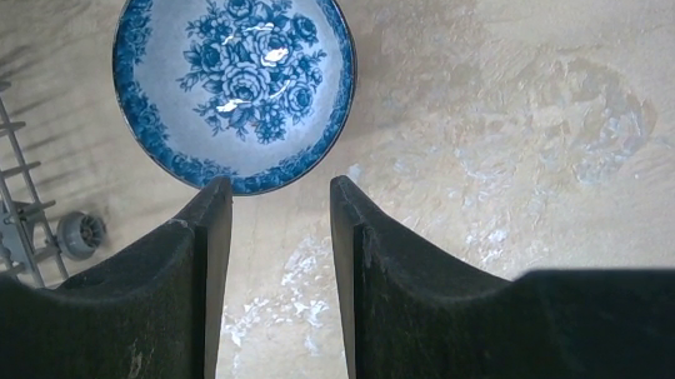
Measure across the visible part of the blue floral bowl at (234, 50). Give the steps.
True size ≈ 11.6 cm
Edges: (114, 43), (354, 86)
Size in the image = √((354 - 114)² + (86 - 43)²) = 244 px
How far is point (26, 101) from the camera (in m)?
0.38
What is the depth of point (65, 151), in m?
0.37
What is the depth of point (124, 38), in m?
0.24
